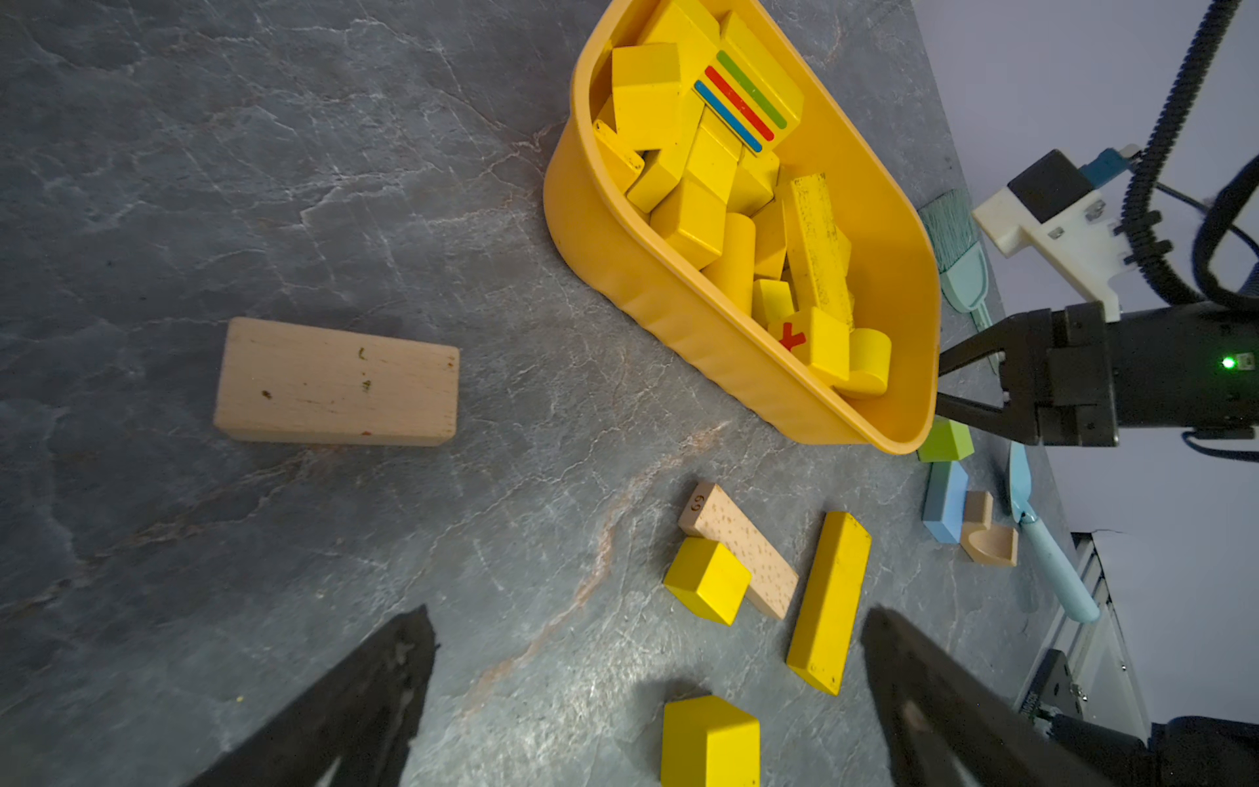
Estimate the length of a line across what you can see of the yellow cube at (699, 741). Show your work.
Physical size ≈ 4.1 cm
Edges: (663, 741), (760, 741)
Size in the image = 760 − 663 = 97 px
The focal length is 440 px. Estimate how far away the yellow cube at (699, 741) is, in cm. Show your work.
Depth = focal length × physical size / size in the image = 440 × 4.1 / 97 = 18.6 cm
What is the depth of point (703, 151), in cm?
23.0
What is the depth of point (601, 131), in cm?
19.8
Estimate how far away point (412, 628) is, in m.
0.090
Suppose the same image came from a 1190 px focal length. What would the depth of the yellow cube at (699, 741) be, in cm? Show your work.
Depth = focal length × physical size / size in the image = 1190 × 4.1 / 97 = 50.3 cm
